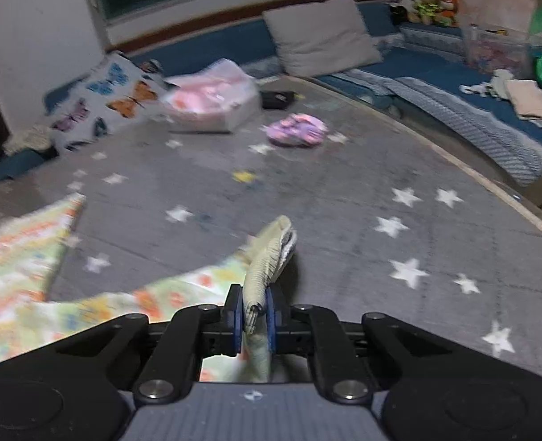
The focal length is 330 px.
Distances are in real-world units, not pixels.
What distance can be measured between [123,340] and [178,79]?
439 millimetres

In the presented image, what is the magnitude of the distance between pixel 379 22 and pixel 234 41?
971mm

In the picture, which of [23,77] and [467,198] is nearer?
[467,198]

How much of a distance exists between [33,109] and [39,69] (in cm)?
25.5

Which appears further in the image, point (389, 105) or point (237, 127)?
point (389, 105)

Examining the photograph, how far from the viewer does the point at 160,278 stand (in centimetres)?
23.4

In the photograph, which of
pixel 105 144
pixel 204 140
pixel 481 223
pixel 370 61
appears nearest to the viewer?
pixel 481 223

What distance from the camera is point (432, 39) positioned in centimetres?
158.1

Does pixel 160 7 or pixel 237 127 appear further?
pixel 160 7

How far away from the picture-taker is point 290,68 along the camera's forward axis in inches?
68.51

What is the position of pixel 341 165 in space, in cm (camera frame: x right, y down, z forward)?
(6.7, -5.2, 30.9)

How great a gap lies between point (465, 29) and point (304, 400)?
6.246 feet

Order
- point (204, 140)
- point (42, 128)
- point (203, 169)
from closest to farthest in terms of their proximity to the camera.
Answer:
point (203, 169)
point (204, 140)
point (42, 128)

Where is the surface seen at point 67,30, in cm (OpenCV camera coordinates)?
(-117.5, -110.8, 142.8)

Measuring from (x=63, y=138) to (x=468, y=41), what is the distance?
2.074 meters

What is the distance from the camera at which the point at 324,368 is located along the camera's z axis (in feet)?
0.210

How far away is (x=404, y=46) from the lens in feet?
6.066

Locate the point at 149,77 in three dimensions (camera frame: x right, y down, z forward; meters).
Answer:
(-0.611, -0.724, 1.492)

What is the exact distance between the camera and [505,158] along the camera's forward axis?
2.898ft

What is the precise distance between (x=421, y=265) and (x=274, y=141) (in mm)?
233

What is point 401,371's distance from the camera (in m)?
0.060

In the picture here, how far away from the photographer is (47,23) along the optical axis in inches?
53.02

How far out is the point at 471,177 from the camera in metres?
0.257
